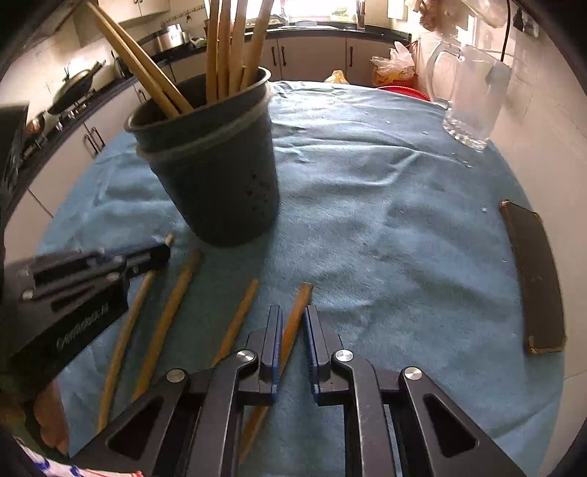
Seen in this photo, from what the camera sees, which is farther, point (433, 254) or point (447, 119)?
point (447, 119)

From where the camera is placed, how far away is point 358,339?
0.120 m

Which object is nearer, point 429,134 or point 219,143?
point 219,143

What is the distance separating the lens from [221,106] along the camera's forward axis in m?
0.075

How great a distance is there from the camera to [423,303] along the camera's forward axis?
12.6 cm

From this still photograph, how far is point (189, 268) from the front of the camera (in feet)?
0.489

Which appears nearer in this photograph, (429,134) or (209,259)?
(209,259)

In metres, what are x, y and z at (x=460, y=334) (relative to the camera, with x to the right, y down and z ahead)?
(0.114, 0.054, 0.112)

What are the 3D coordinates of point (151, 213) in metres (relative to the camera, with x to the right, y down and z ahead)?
(-0.131, -0.038, 0.183)

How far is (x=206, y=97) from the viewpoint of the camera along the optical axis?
0.112 m

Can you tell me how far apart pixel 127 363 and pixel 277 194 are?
0.551 ft

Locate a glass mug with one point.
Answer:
(470, 103)

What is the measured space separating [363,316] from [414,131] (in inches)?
9.81

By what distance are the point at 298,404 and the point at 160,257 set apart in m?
0.132

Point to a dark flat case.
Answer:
[536,279]

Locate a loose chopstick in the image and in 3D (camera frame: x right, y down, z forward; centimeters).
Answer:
[294,323], at (0.2, 4.0, 12.6)

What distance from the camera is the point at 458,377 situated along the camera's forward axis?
97 millimetres

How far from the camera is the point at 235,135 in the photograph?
90 mm

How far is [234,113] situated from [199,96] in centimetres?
6.5

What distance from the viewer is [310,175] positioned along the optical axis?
188 mm
